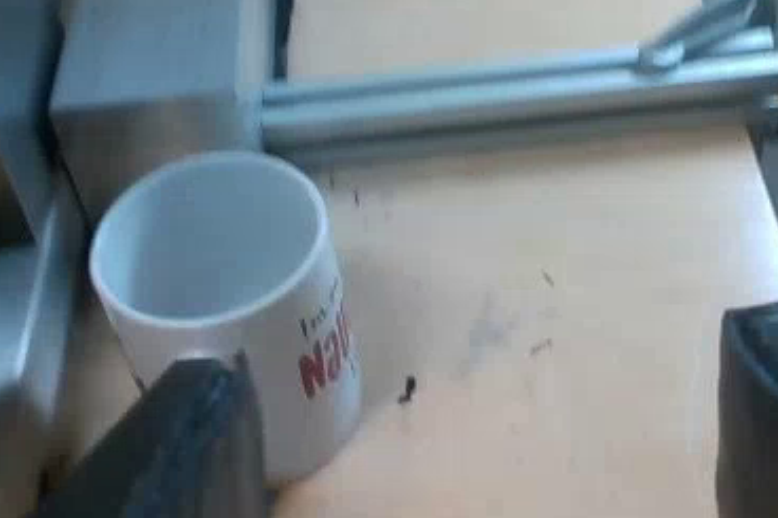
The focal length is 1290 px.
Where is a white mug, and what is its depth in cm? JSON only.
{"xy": [225, 290], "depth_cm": 50.6}
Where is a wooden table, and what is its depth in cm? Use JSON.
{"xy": [559, 244], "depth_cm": 55.8}
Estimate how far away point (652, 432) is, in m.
0.48
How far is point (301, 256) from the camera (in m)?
0.48
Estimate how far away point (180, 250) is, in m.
0.49
